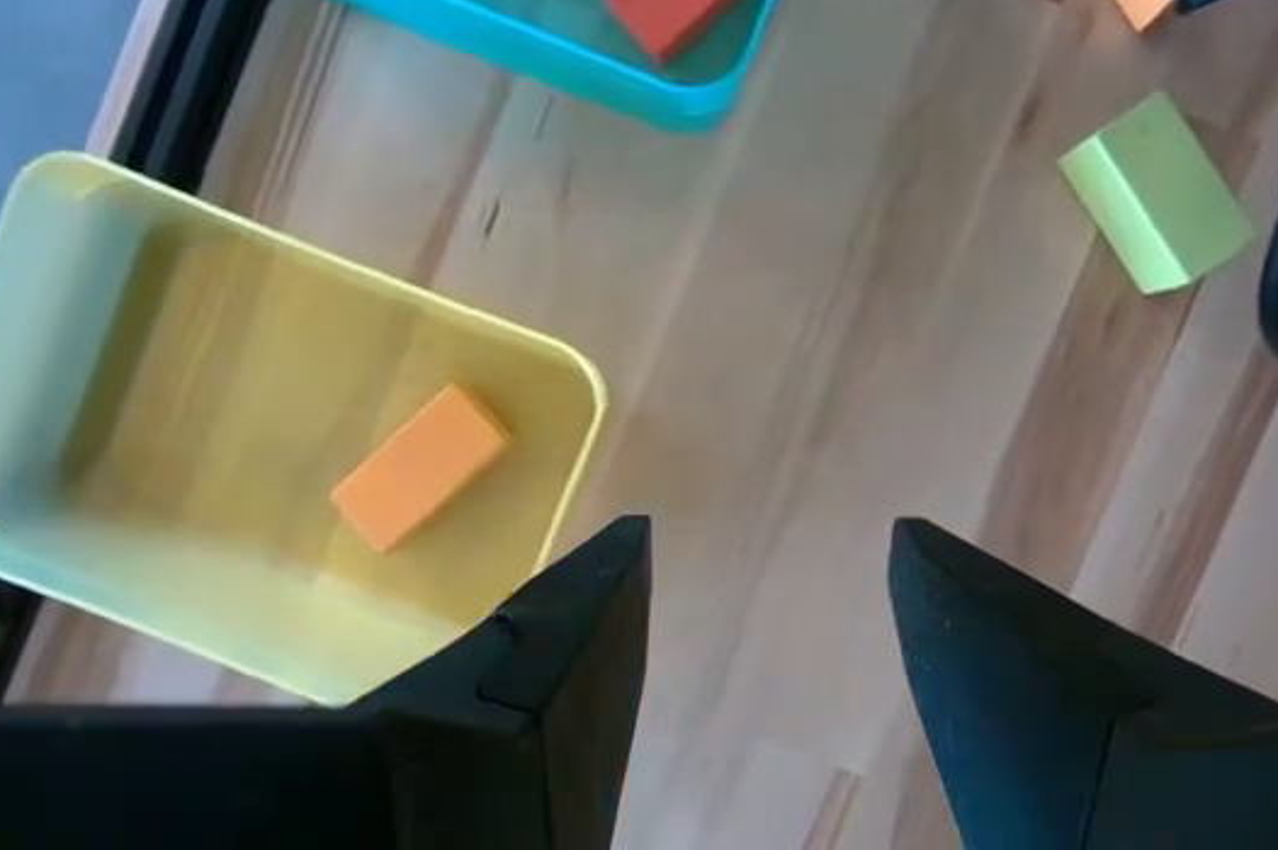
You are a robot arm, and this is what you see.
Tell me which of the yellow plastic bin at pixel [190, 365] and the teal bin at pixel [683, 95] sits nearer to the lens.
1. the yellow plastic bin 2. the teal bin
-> 2
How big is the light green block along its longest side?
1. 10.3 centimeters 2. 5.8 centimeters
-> 2
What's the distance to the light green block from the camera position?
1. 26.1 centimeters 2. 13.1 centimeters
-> 1
